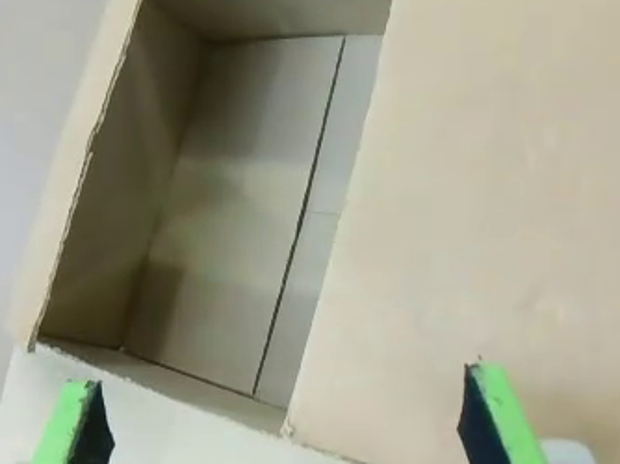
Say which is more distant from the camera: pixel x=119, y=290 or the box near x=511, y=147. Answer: pixel x=119, y=290
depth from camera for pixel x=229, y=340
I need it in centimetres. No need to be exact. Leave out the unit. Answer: 43
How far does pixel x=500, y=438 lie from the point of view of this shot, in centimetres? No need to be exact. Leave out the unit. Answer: 12
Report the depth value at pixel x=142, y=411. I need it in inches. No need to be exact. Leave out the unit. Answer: 13
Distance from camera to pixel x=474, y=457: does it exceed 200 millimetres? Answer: no
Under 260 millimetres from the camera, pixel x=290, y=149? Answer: no
